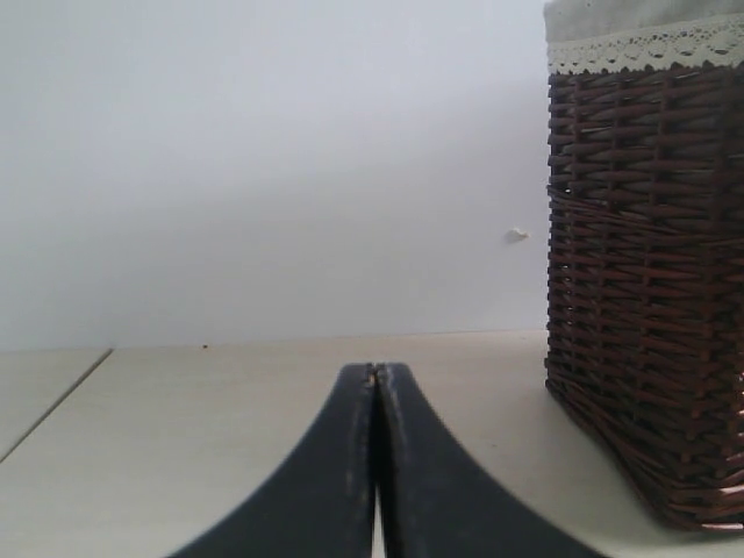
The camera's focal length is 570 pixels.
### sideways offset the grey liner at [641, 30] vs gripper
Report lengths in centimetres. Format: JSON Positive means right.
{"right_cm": 16}

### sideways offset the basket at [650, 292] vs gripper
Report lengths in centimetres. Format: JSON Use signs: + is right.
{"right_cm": 18}

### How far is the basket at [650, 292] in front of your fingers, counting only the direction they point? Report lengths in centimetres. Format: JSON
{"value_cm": 24}

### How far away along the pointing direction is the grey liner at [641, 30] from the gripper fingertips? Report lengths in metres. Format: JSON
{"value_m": 0.27}

